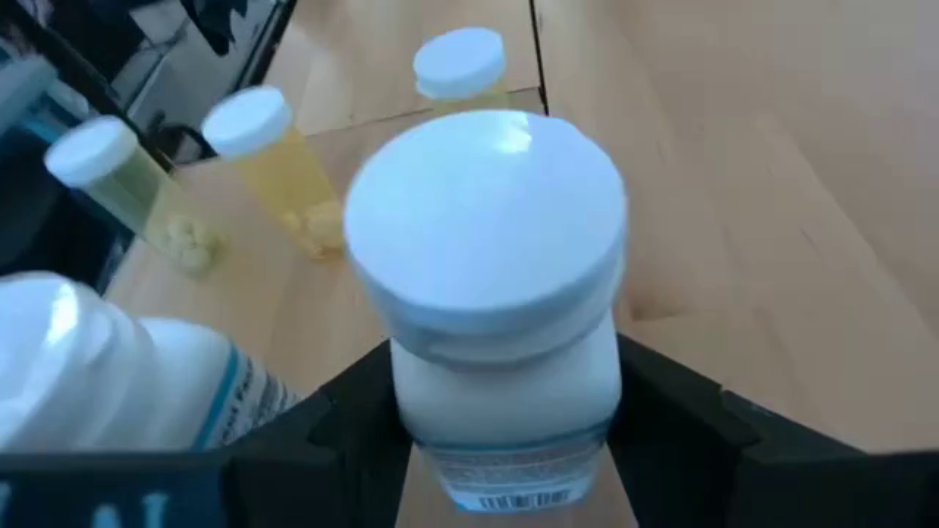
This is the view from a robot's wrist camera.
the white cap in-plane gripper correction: Left 1.3 cm, then up 6.0 cm
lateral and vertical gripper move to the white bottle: Left 0.8 cm, then up 3.2 cm
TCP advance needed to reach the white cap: 4.6 cm
